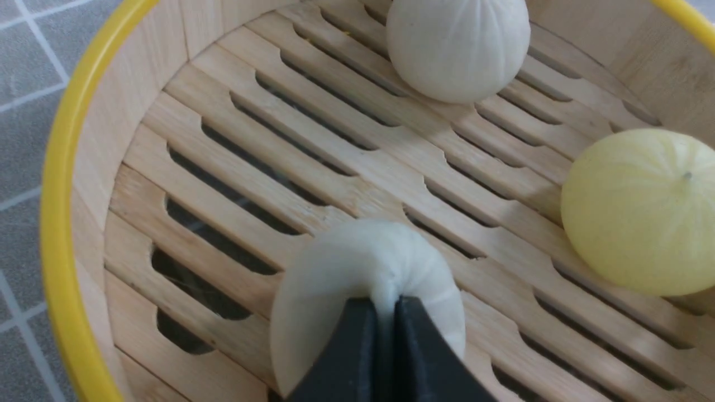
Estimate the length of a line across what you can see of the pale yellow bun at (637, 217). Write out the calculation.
Real span ≈ 5.6 cm
Edge pixels: (637, 128), (637, 291)
Span in pixels = 291 − 128 = 163 px
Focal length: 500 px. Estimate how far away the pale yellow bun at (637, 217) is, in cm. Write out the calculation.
Depth = focal length × real span ÷ span in pixels = 500 × 5.6 ÷ 163 = 17.2 cm
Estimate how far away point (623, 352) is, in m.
0.17
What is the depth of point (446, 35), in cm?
18.0
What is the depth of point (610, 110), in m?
0.21
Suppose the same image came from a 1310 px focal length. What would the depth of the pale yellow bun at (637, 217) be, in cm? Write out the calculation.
Depth = focal length × real span ÷ span in pixels = 1310 × 5.6 ÷ 163 = 45.0 cm
